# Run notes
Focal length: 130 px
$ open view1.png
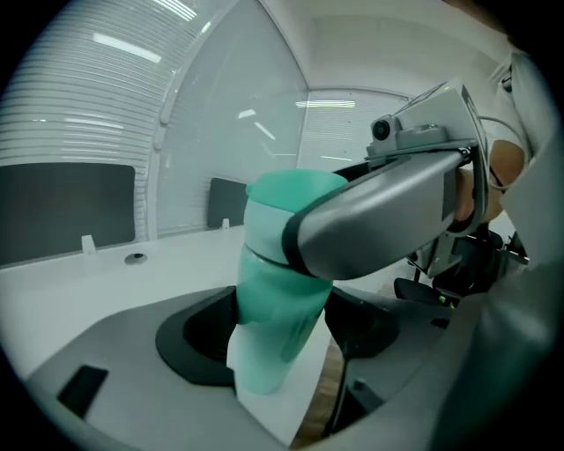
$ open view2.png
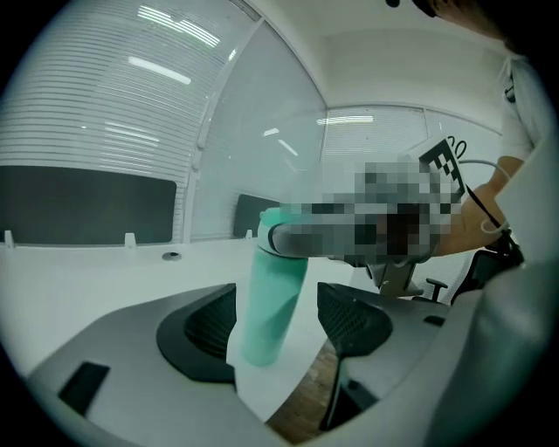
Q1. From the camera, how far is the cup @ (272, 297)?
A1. Judging by eye, the cup @ (272, 297) is 12.5 cm from the camera.

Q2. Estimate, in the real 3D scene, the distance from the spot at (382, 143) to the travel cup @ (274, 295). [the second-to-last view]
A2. The travel cup @ (274, 295) lies at a distance from the spot at (382, 143) of about 13.7 cm.

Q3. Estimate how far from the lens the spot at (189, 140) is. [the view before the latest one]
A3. Looking through the camera, the spot at (189, 140) is about 42.8 cm away.

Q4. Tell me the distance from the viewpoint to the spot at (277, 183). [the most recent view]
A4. Seen from the camera, the spot at (277, 183) lies at a depth of 94.5 cm.

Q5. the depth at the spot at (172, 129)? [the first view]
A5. Seen from the camera, the spot at (172, 129) lies at a depth of 35.0 cm.

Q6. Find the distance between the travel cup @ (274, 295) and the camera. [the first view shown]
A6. The camera sees the travel cup @ (274, 295) at a depth of 6.0 cm.

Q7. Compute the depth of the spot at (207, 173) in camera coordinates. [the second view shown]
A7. The depth of the spot at (207, 173) is 54.6 cm.

